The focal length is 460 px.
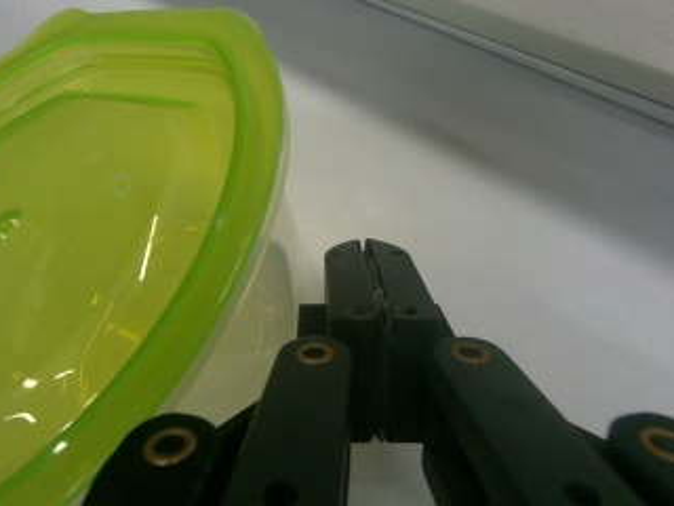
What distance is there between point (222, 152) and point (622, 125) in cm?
12.6

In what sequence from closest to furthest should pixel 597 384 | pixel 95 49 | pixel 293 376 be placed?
pixel 293 376
pixel 597 384
pixel 95 49

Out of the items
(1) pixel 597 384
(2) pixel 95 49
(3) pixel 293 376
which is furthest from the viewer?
(2) pixel 95 49

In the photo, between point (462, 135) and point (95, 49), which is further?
point (95, 49)

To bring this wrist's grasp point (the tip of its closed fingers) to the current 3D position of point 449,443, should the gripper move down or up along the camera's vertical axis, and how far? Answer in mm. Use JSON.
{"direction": "down", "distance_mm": 22}

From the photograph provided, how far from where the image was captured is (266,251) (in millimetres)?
131

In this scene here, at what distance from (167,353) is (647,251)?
12.1 cm

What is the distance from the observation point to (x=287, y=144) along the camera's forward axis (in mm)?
150

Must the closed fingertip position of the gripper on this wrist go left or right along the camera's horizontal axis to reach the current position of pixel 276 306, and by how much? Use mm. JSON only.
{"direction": "left", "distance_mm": 21}

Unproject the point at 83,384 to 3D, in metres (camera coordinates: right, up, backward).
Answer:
(-0.067, -0.035, -0.118)

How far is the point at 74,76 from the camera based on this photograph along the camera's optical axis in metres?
0.186

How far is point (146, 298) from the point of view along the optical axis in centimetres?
13.1

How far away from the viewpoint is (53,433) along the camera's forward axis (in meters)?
0.109

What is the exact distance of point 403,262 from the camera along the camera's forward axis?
9.6cm

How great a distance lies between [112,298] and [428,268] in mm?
93

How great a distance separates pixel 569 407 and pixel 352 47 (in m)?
0.135

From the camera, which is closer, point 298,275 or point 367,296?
point 367,296

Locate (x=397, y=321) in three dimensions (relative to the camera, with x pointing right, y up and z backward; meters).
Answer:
(0.010, -0.012, -0.078)

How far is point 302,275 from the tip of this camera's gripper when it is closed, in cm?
2.5

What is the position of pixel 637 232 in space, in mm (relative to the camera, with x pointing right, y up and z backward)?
(78, 5, -120)

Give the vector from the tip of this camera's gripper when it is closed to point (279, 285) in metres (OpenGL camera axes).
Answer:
(-0.022, -0.003, -0.014)

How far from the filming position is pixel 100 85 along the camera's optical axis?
0.596 feet

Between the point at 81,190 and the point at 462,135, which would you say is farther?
the point at 81,190

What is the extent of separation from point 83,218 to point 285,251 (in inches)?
3.13

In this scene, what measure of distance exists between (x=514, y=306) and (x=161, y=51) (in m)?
0.159

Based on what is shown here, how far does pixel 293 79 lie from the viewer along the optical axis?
0.545ft

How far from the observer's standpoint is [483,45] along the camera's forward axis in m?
0.151
